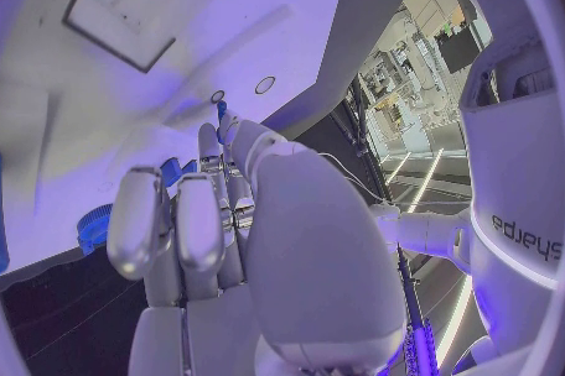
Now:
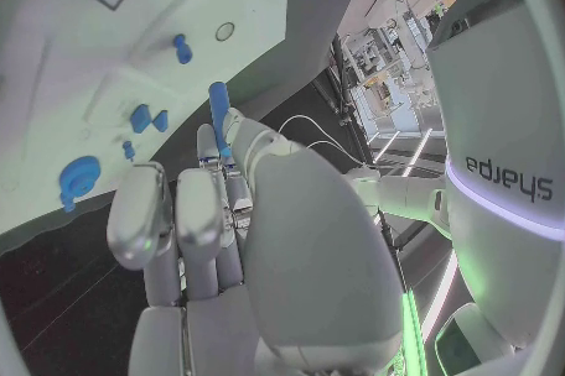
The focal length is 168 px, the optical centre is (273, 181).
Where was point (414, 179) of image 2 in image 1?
[434, 217]
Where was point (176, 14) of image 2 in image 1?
[217, 70]
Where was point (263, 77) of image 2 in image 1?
[288, 117]
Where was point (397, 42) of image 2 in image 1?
[406, 63]
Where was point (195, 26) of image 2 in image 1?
[235, 81]
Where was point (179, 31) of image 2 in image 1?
[217, 87]
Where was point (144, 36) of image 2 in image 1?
[179, 94]
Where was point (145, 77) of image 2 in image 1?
[177, 133]
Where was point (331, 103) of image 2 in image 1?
[348, 134]
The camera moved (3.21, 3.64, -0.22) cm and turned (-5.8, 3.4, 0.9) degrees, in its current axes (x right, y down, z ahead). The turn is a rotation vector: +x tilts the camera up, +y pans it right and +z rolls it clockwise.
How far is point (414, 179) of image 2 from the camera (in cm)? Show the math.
In image 1: (434, 217)
Lens distortion: too large to triangulate
Depth ≈ 34.4 cm
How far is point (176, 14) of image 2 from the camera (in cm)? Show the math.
In image 1: (217, 70)
Lens distortion: too large to triangulate
Depth ≈ 9.6 cm
